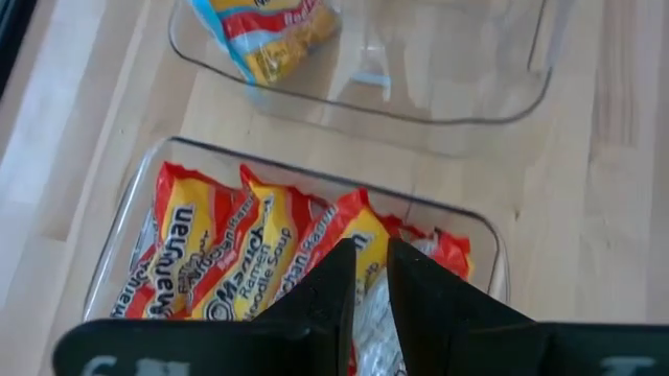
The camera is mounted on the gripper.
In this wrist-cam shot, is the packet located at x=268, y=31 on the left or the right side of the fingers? Left
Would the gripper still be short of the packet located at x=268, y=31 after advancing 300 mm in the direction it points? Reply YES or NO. NO
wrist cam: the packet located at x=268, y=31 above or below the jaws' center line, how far Up: 83 mm
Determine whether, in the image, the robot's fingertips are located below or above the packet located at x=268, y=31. Below
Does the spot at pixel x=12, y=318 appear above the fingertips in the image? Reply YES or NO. NO
